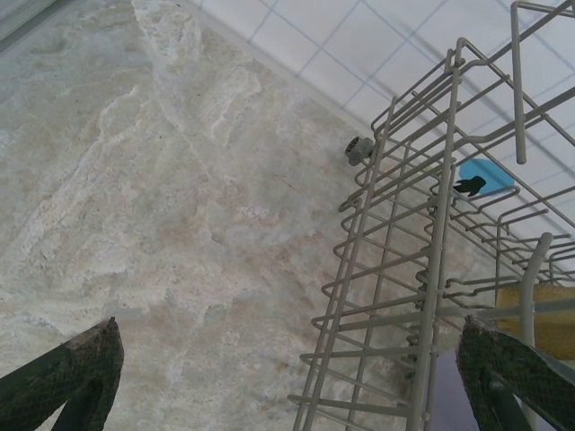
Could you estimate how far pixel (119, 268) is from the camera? roughly 26 cm
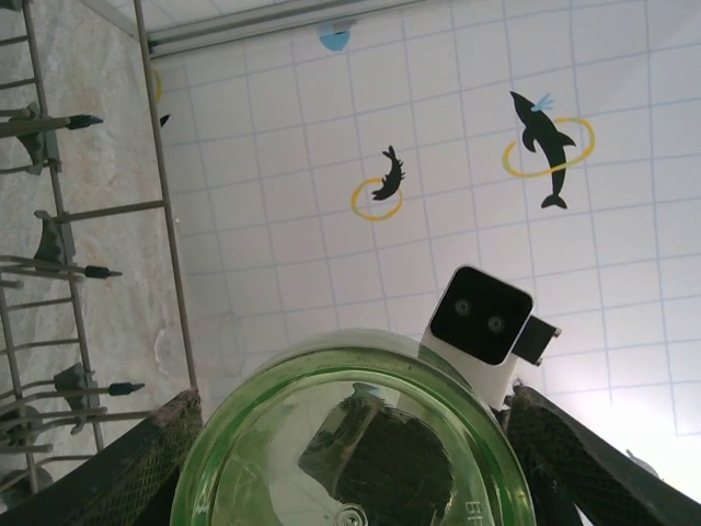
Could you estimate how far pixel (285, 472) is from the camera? roughly 9 cm
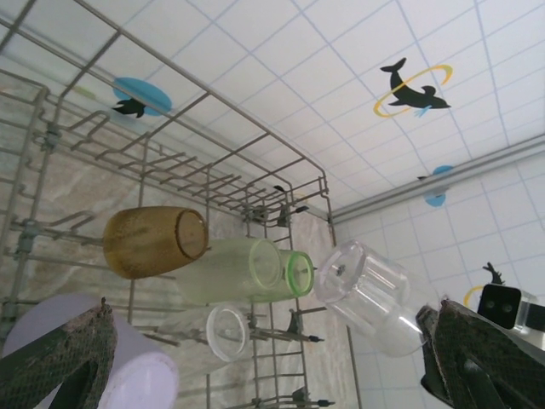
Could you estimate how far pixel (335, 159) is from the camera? roughly 70 cm
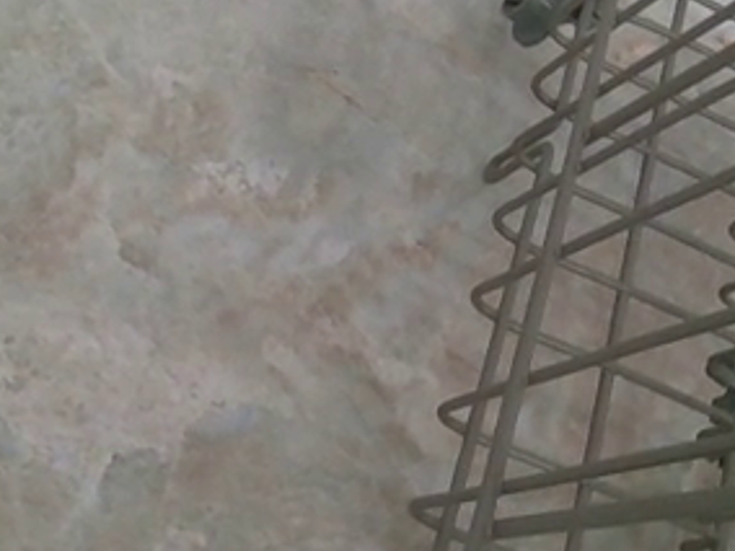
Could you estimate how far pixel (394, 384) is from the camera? roughly 33 cm
